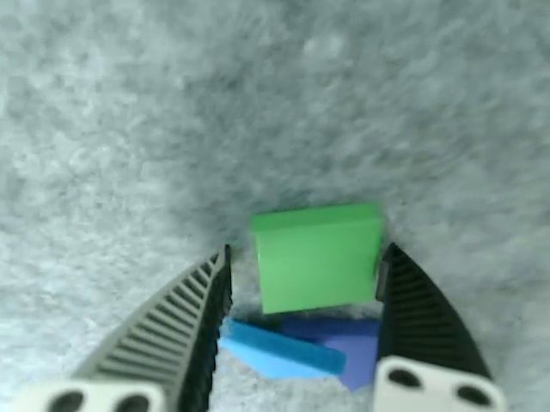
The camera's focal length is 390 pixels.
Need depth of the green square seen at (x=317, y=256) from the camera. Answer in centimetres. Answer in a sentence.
From the viewpoint of this photo, the green square seen at (x=317, y=256) is 11.0 centimetres away.

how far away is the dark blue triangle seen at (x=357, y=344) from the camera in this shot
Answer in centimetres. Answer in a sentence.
The dark blue triangle seen at (x=357, y=344) is at a depth of 14.1 centimetres.

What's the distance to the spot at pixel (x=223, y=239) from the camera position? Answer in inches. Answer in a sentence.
The spot at pixel (x=223, y=239) has a depth from the camera of 4.6 inches.

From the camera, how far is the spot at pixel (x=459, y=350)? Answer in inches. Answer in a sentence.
The camera is separated from the spot at pixel (x=459, y=350) by 3.2 inches.

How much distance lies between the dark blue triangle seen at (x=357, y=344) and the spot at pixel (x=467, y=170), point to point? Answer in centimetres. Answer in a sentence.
From the dark blue triangle seen at (x=357, y=344) to the spot at pixel (x=467, y=170) it is 7.2 centimetres.

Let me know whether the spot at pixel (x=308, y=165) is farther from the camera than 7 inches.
no

